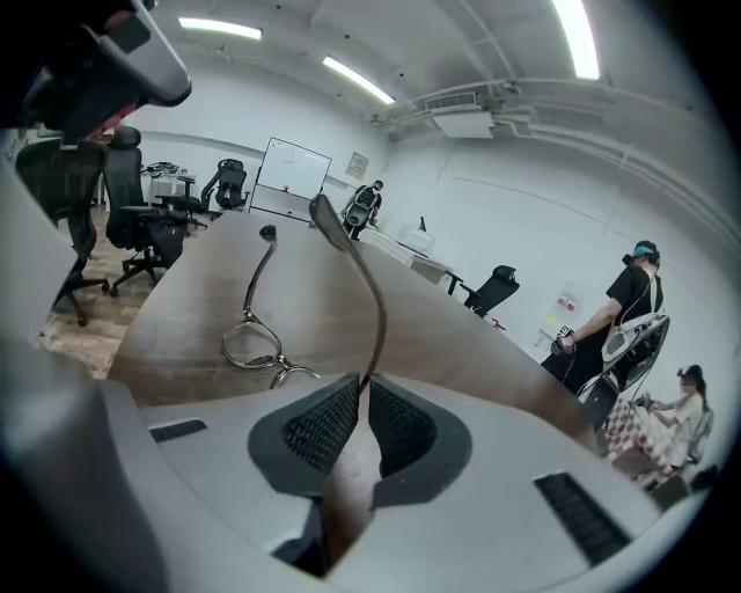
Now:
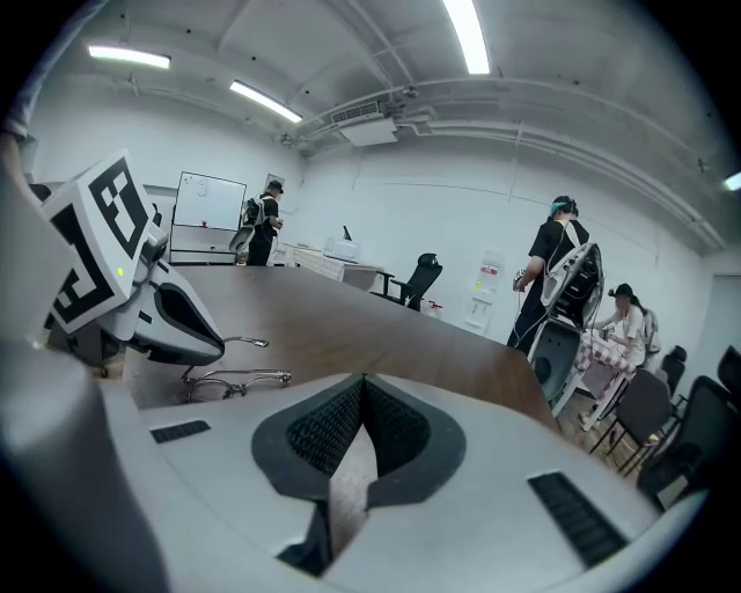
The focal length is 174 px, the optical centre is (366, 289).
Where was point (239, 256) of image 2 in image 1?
[312, 224]
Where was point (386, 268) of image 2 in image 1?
[455, 270]
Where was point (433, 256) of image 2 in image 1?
[511, 271]
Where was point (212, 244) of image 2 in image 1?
[290, 209]
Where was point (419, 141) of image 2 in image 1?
[516, 143]
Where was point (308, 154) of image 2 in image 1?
[397, 138]
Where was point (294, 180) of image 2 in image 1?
[379, 162]
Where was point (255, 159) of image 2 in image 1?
[342, 135]
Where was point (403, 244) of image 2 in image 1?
[483, 251]
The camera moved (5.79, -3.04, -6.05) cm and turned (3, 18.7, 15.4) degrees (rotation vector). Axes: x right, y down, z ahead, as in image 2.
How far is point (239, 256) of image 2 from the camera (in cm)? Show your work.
Same point in image 1: (312, 224)
Lens distortion: too large to triangulate
Depth by eye ≈ 311.3 cm
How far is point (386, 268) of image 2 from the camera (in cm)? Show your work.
Same point in image 1: (455, 270)
Lens distortion: small
With the camera's turn undone = (455, 270) rotated by (-3, -18.7, -15.4) degrees = (386, 267)
Disparity in y = 267 − 268 = -1 px, too small to triangulate
Depth by eye ≈ 268.8 cm
